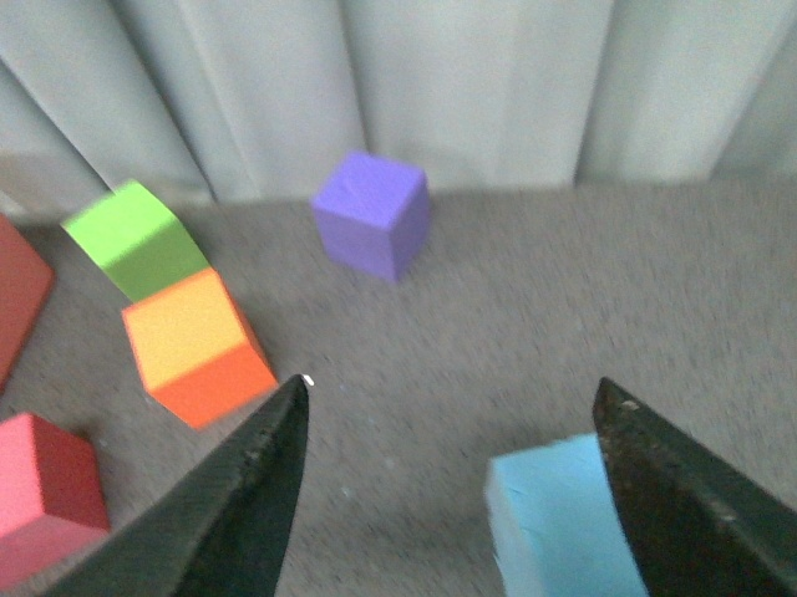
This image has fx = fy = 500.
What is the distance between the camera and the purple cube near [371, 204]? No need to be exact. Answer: 34 centimetres
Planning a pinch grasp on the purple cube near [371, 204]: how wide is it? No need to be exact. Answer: 9 centimetres
